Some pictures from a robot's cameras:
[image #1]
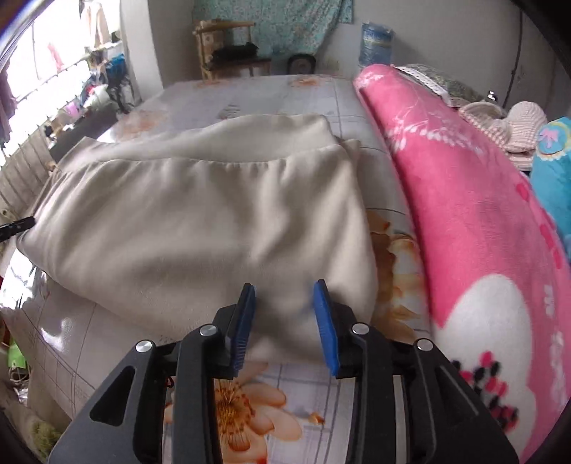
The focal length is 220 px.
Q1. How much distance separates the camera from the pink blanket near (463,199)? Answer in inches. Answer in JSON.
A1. {"estimate_in": 6.0}

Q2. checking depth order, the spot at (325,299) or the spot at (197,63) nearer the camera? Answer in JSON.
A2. {"estimate": "spot at (325,299)"}

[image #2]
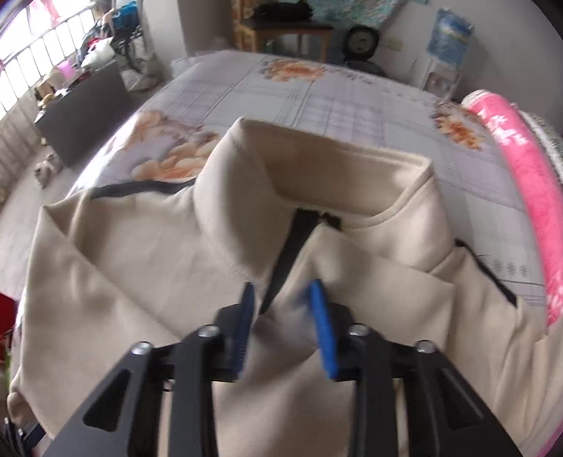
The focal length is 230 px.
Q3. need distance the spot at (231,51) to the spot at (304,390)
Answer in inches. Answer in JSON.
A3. {"estimate_in": 20.2}

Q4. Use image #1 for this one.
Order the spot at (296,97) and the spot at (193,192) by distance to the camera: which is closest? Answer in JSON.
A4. {"estimate": "spot at (193,192)"}

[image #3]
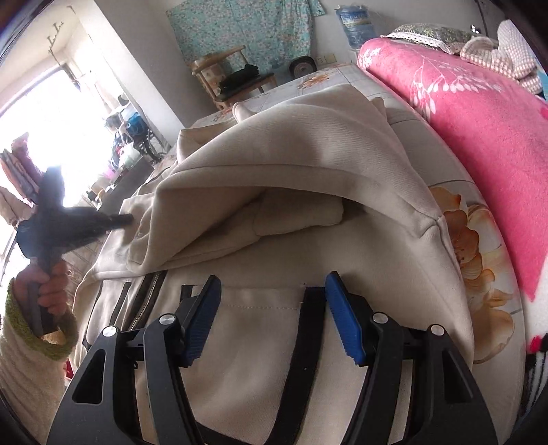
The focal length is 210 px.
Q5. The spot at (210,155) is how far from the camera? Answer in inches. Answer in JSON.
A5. {"estimate_in": 4.5}

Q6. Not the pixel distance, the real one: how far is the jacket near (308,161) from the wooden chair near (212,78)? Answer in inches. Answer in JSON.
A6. {"estimate_in": 74.4}

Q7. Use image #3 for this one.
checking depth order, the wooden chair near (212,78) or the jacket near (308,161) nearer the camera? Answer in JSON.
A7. {"estimate": "jacket"}

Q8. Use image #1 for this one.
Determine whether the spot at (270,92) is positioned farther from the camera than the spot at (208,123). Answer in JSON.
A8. {"estimate": true}

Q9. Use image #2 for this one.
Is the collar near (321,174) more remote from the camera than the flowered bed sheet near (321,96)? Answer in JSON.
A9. {"estimate": false}

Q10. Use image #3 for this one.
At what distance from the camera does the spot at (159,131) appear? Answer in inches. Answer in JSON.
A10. {"estimate_in": 64.2}

